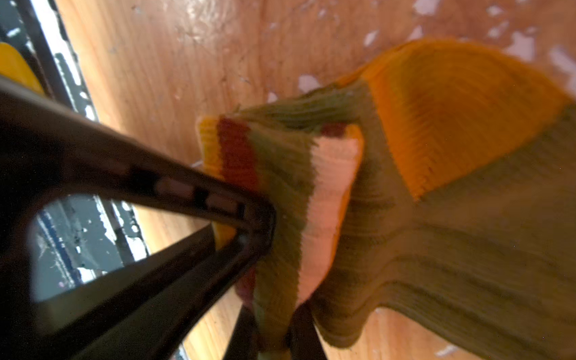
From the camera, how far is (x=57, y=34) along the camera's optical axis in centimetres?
9.2

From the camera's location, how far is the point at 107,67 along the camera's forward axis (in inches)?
3.57

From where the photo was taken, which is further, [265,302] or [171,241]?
[171,241]

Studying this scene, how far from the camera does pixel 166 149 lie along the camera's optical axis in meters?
0.100

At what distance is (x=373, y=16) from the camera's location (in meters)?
0.073

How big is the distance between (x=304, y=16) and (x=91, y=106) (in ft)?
0.346

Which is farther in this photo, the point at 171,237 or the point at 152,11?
the point at 171,237

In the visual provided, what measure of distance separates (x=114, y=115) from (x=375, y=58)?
0.111 meters

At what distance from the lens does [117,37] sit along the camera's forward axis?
8.6 cm

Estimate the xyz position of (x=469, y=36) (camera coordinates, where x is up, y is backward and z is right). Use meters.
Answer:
(0.042, -0.071, 0.056)

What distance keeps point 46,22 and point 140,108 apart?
2.24 inches

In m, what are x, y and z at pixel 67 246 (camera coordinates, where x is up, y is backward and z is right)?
(-0.039, -0.137, -0.139)

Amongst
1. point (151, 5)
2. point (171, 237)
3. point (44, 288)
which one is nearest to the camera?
point (151, 5)

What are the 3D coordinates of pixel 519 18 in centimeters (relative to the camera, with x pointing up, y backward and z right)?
(4.4, -6.8, 6.8)

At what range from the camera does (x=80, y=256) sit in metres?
0.138

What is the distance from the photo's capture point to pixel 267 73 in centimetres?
8.3

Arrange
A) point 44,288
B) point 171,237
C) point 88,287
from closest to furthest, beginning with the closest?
point 88,287, point 171,237, point 44,288

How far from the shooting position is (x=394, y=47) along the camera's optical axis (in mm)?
74

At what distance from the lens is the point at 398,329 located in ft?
0.373

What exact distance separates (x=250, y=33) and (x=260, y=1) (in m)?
0.010

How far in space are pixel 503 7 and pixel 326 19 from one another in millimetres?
51

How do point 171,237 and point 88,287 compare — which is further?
point 171,237
